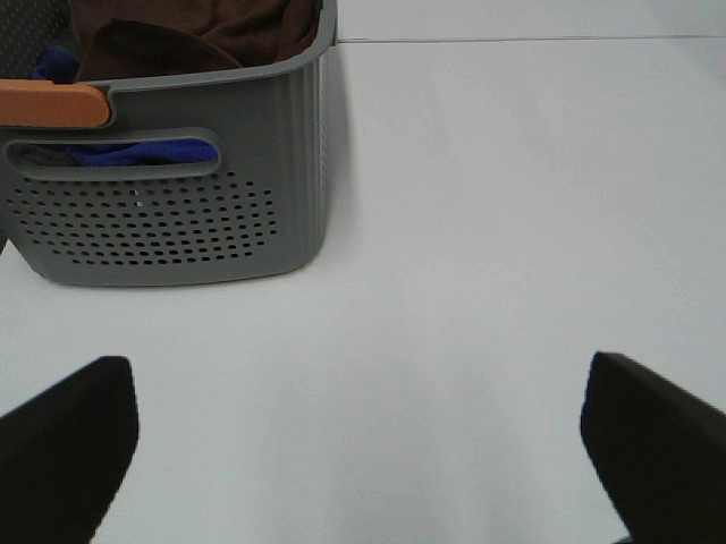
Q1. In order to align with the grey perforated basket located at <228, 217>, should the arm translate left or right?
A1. Left.

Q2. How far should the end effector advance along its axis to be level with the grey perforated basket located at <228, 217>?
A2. 26.8 cm.

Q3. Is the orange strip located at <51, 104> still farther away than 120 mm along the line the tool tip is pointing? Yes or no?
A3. Yes.

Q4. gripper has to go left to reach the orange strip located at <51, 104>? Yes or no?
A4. Yes.

